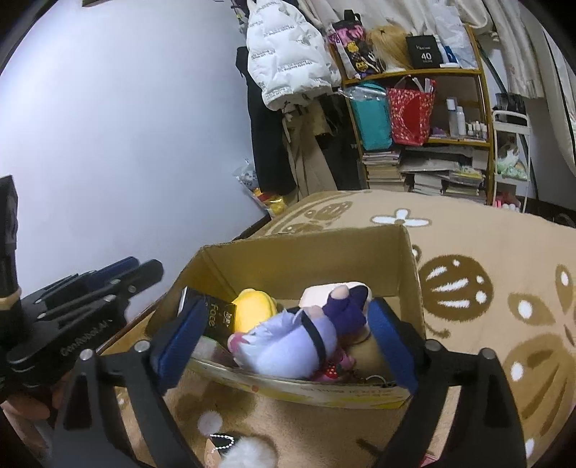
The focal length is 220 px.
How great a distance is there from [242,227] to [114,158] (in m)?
0.866

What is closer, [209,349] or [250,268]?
[209,349]

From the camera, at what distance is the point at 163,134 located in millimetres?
909

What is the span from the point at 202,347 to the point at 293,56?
37.52 inches

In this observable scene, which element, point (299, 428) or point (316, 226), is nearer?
point (299, 428)

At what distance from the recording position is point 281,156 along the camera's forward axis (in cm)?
106.5

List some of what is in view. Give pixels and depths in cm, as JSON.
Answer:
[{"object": "lilac plush", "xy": [284, 342], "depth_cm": 12.2}]

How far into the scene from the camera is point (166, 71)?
80.1 centimetres

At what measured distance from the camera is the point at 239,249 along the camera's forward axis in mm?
264

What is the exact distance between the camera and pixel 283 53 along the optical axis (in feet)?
2.143

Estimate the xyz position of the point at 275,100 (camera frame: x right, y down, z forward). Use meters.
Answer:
(-0.048, -0.539, 0.748)

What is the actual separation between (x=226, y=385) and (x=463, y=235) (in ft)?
1.360

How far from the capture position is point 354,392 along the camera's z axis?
109mm

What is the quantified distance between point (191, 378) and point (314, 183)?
1095 mm

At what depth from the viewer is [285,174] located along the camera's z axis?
3.674 feet

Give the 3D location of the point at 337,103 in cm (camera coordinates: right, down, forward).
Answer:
(28.1, -75.9, 105.3)

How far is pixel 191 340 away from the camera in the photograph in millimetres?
84

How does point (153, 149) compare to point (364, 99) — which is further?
point (153, 149)
